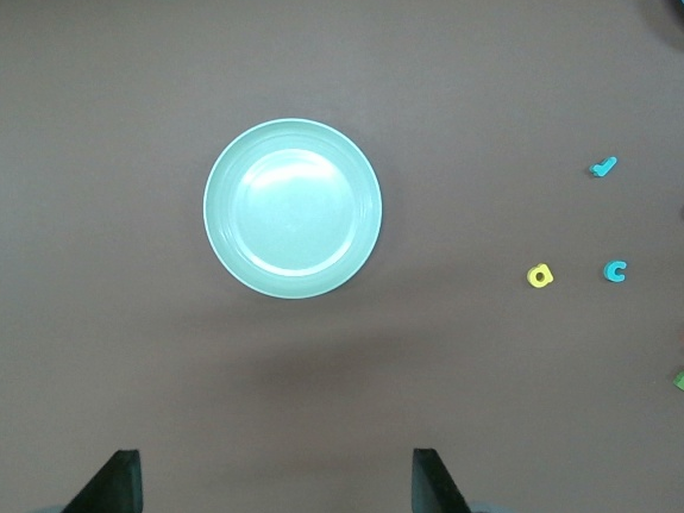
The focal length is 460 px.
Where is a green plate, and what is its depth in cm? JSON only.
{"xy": [293, 207], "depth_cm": 52.6}
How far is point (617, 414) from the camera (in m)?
0.569
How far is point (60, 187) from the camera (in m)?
0.532
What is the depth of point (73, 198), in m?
0.534
